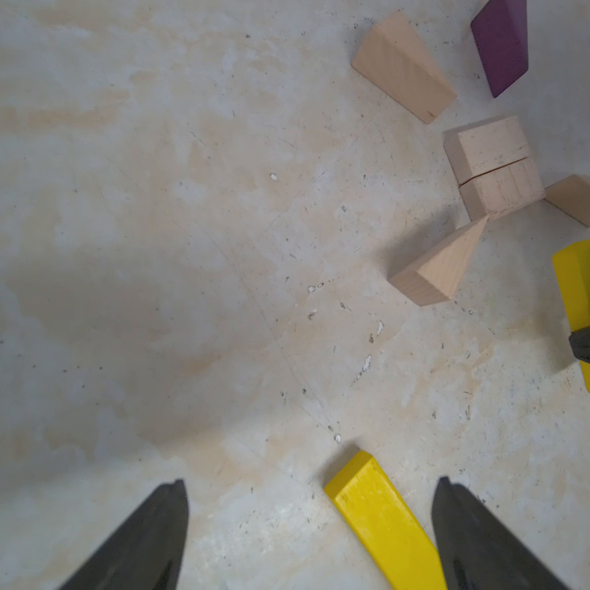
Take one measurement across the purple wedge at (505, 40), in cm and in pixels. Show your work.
Physical span ≈ 3.4 cm
Opposite edges: (475, 42), (527, 40)
Span in pixels = √((527 − 475)² + (42 − 40)²) = 52 px
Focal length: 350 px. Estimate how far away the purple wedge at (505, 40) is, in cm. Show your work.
Distance = focal length × physical span ÷ span in pixels = 350 × 3.4 ÷ 52 = 22.9 cm
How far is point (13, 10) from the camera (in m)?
0.16
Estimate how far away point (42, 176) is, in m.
0.16
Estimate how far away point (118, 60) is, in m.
0.17
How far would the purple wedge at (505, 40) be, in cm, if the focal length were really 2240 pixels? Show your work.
Distance = focal length × physical span ÷ span in pixels = 2240 × 3.4 ÷ 52 = 146.5 cm
